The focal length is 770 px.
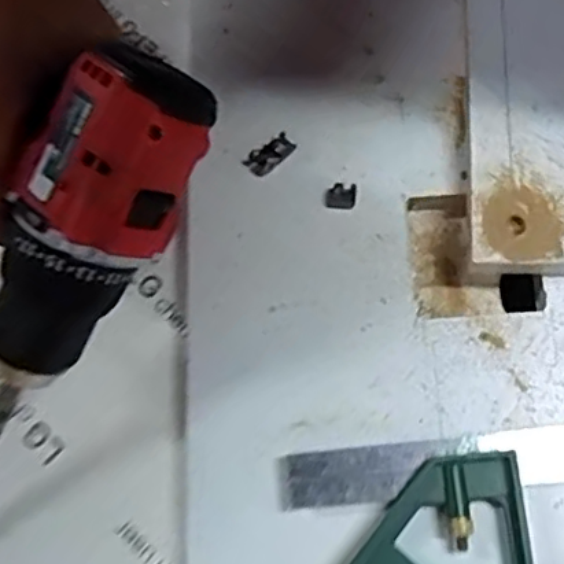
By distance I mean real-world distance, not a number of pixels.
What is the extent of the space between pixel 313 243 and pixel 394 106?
0.090m

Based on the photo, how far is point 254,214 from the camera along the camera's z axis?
408mm

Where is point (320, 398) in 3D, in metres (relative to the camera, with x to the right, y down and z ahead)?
(0.020, 0.056, 0.376)

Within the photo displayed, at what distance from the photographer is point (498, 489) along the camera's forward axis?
0.345 m

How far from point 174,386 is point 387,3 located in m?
0.242

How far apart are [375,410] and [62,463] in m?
0.157

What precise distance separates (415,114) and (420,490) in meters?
0.197

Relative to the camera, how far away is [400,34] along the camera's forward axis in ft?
1.397

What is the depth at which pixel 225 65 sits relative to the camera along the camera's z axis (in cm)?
43.3

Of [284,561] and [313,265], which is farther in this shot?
[313,265]

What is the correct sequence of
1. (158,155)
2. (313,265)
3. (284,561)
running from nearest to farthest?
(158,155), (284,561), (313,265)

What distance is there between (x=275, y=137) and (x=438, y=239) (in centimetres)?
10.3

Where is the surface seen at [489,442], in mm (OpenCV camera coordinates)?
(99, 76, 359)

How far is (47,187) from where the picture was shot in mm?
314

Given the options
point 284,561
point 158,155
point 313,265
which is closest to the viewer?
point 158,155

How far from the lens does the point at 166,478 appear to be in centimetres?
39.4

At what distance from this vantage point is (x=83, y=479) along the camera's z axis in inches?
15.64

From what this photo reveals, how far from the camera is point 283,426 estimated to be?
1.227 feet

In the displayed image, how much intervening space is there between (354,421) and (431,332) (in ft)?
0.190

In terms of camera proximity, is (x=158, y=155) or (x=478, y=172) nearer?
(x=158, y=155)

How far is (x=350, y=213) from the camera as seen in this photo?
401 mm

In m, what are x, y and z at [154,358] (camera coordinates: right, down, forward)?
(-0.064, 0.039, 0.412)

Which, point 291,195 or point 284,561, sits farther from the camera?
point 291,195
